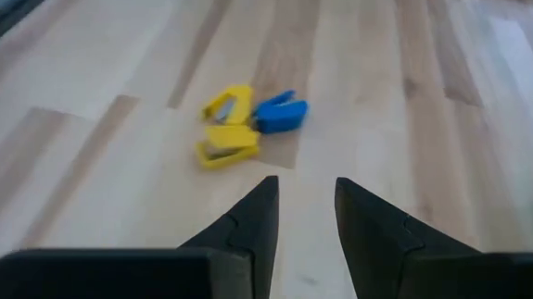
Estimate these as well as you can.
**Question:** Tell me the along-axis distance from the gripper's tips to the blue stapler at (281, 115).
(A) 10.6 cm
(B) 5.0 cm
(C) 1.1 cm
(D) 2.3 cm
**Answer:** A

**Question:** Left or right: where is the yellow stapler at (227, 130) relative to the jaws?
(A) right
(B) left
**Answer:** B

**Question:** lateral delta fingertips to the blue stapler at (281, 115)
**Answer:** 1.0 cm left.

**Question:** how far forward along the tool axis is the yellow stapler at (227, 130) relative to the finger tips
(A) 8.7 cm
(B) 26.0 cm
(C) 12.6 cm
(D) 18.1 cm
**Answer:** A

